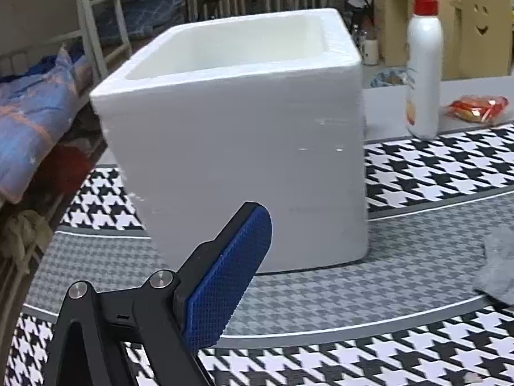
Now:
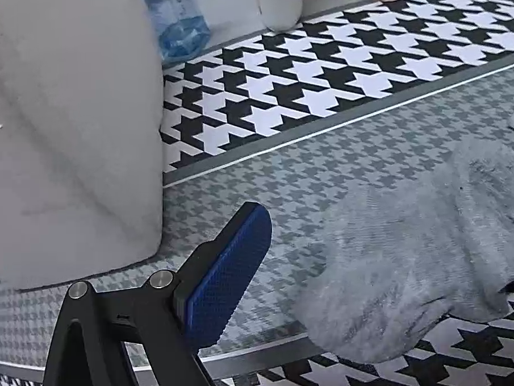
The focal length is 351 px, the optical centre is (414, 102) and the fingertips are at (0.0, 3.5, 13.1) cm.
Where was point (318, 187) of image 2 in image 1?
[473, 229]
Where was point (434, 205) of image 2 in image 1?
out of view
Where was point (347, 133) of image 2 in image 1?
[484, 203]
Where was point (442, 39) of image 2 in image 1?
out of view
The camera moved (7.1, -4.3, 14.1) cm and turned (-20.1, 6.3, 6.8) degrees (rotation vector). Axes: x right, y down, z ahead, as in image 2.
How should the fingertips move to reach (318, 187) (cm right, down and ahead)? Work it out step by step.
Match in image 1: (473, 229)
Lens distortion: too large to triangulate
Depth by eye ≈ 16.6 cm
Right of the camera ≈ -4.7 cm
Down from the camera ≈ 4.2 cm
Offset = (right, down, depth) - fingertips = (-4.7, 4.2, 16.6) - (0.0, 3.5, 13.1) = (-4.7, 0.7, 3.5) cm
Between the fingers? no
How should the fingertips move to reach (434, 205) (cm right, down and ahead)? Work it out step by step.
Match in image 1: out of view, so can't triangulate
Depth by eye ≈ 15.5 cm
Right of the camera ≈ 0.9 cm
Down from the camera ≈ 4.7 cm
Offset = (right, down, depth) - fingertips = (0.9, 4.7, 15.5) - (0.0, 3.5, 13.1) = (0.9, 1.2, 2.4) cm
Between the fingers? no
